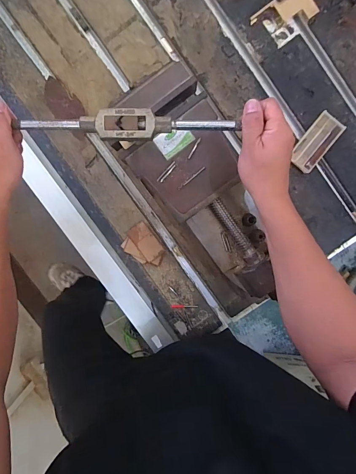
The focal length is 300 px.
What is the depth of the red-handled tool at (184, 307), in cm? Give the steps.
Edges: (170, 306), (198, 306)
Physical span parallel to the image plane ≈ 5.1 cm
Span in pixels = 198 - 170 = 28 px
Distance from the camera = focal length · physical span / span in pixels = 300 · 5.1 / 28 = 54.6 cm
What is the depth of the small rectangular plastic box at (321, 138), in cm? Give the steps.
Edges: (335, 118), (296, 166)
Physical span parallel to the image plane ≈ 10.7 cm
Span in pixels = √((335 - 296)² + (166 - 118)²) = 62 px
Distance from the camera = focal length · physical span / span in pixels = 300 · 10.7 / 62 = 51.8 cm
